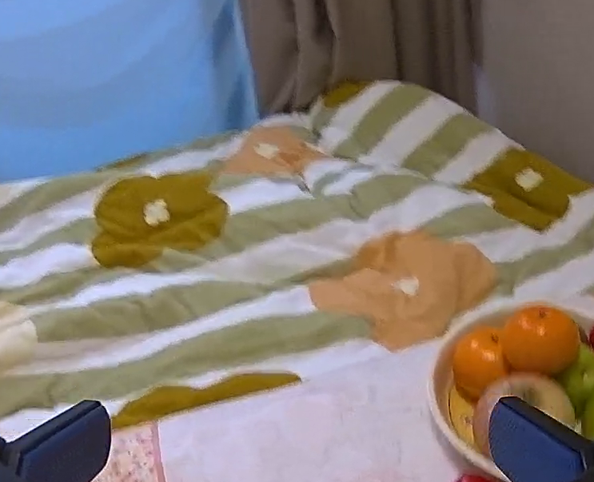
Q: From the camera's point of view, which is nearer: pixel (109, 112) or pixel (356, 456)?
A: pixel (356, 456)
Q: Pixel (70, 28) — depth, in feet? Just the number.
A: 4.5
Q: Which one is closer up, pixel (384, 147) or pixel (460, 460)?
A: pixel (460, 460)
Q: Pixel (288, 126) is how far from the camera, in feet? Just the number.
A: 4.6
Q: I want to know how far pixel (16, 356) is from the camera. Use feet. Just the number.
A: 2.7
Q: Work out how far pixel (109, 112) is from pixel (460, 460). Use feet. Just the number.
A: 4.4
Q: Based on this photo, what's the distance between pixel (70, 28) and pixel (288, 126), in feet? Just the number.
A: 2.0
